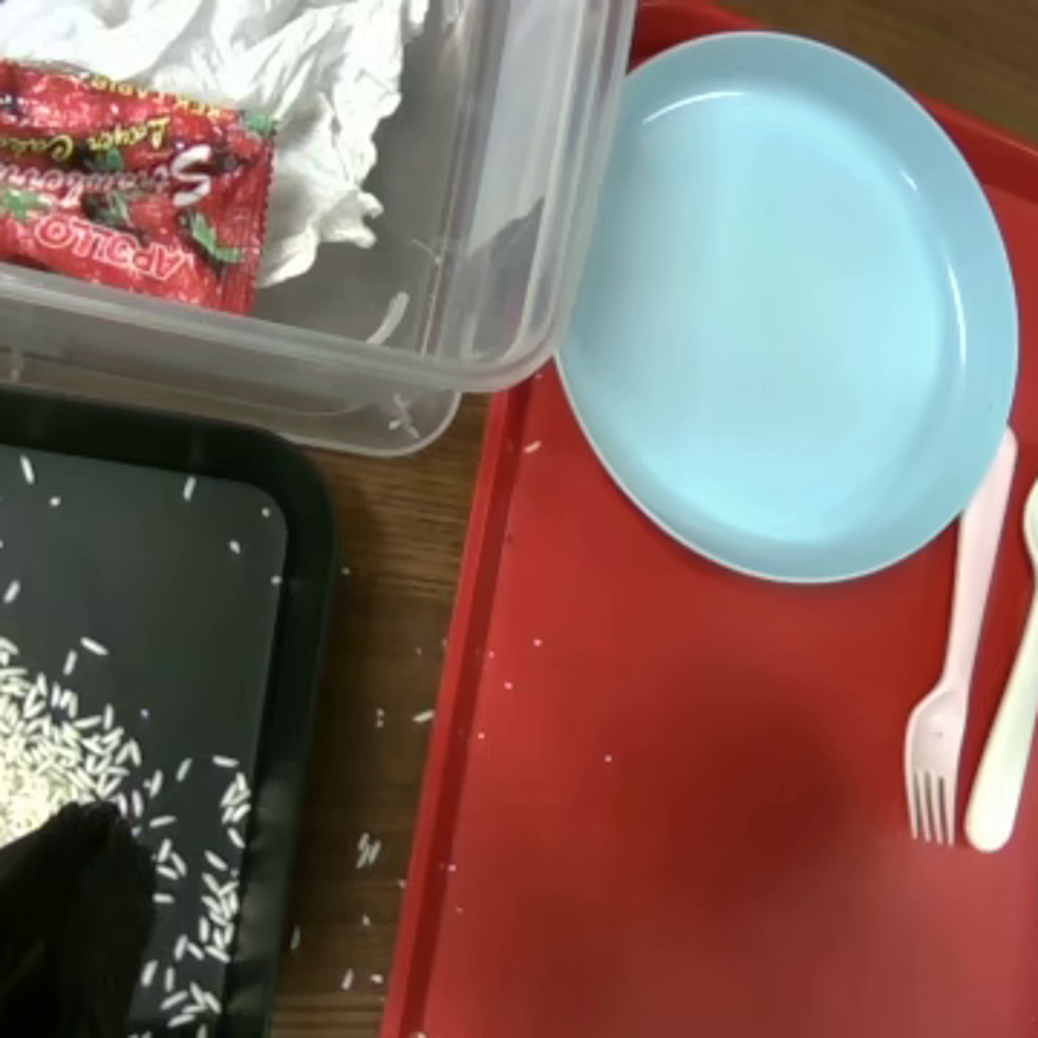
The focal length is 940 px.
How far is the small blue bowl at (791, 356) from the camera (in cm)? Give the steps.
Real span ≈ 18.2 cm
Edge pixels: (741, 569), (859, 64)
Apparent span = √((859 − 741)² + (569 − 64)²) = 519 px
Distance = focal length × real span / apparent span = 940 × 18.2 / 519 = 33.0 cm
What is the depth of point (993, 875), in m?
0.353
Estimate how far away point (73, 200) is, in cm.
22.4
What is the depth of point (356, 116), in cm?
26.3
